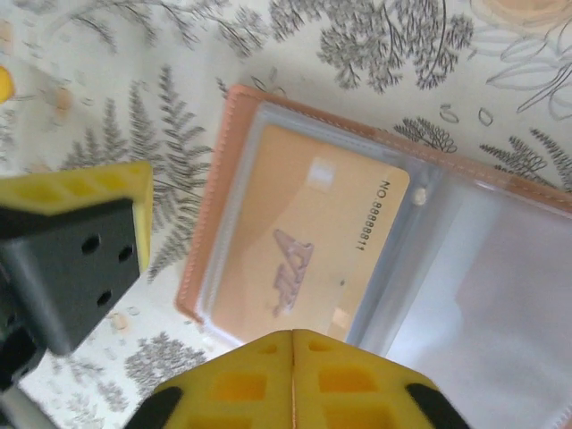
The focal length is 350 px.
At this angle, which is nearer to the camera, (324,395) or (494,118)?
(324,395)

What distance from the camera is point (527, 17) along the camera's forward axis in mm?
100

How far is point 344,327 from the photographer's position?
12.3cm

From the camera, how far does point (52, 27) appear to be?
179 millimetres

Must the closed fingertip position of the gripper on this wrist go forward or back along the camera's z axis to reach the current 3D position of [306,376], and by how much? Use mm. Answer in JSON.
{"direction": "back", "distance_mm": 27}

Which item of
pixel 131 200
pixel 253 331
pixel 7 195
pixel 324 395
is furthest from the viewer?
pixel 253 331

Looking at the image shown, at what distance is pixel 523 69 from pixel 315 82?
65 millimetres

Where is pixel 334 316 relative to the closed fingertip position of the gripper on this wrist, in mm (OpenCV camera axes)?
(15, 1, 31)

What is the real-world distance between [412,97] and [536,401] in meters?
0.102

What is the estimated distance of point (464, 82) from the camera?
0.356 feet

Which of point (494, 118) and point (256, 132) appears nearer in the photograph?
point (494, 118)

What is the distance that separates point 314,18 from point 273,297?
0.104m

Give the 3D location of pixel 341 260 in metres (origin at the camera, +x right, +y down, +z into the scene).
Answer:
(0.018, 0.016, 0.120)

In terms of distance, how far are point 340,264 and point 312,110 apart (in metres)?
0.057

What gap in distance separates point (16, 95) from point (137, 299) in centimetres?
13.8

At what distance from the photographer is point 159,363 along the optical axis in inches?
7.01

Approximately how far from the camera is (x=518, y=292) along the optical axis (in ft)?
0.341

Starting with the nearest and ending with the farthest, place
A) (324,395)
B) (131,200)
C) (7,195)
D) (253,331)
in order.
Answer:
(324,395) → (7,195) → (131,200) → (253,331)

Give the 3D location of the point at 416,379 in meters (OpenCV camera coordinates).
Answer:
(0.024, 0.031, 0.065)

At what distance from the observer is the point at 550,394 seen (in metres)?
0.103

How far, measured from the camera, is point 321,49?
0.411 ft

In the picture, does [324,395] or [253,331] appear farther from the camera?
[253,331]

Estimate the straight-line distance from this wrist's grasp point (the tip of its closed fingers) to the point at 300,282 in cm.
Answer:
3.6

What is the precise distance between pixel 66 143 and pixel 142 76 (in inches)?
2.51

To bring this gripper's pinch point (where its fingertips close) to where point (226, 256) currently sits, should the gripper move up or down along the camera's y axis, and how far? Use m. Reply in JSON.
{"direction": "up", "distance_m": 0.018}

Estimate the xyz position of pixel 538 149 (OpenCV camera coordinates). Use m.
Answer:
(0.075, -0.019, 0.103)

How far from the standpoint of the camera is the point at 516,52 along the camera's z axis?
0.335 feet
